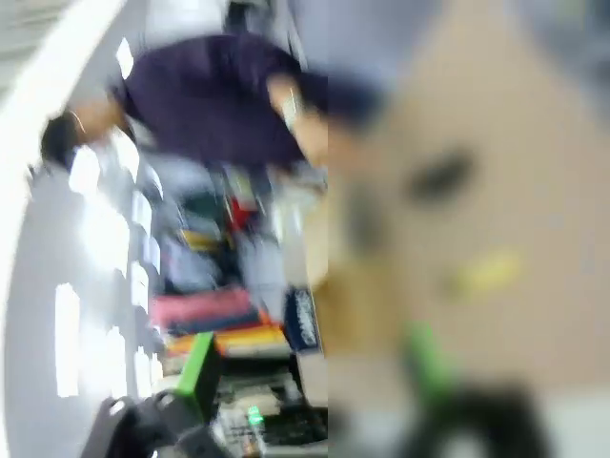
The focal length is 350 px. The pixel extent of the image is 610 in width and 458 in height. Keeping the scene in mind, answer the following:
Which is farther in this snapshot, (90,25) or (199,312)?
(90,25)

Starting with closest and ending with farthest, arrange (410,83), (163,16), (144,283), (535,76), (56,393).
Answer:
(535,76), (410,83), (56,393), (163,16), (144,283)

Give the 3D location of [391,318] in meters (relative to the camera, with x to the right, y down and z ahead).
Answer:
(0.169, 0.163, 0.663)

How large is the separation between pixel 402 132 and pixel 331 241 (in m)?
0.280

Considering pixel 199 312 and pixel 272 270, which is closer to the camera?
pixel 199 312

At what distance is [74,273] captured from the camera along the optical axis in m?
2.950

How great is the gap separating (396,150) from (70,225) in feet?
11.105

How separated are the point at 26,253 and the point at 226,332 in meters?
1.681

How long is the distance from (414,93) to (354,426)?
80.3 cm

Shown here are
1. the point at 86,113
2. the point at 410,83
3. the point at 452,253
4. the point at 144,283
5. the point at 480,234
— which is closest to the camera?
the point at 480,234

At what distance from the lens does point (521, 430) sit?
350 mm

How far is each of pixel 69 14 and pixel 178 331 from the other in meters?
3.561

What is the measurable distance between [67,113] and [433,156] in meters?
0.905

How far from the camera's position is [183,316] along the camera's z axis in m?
2.172

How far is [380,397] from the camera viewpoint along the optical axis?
0.702 meters

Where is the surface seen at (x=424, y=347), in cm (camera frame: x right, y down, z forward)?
(20.8, 19.6, 56.4)

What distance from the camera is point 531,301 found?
14.24 inches

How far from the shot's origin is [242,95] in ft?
2.761

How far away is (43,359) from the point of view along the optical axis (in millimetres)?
2096

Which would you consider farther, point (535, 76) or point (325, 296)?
point (325, 296)

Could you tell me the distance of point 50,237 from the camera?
8.093ft

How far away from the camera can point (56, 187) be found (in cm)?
257.3

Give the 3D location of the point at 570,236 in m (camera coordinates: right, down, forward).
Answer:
(0.296, 0.000, 0.310)
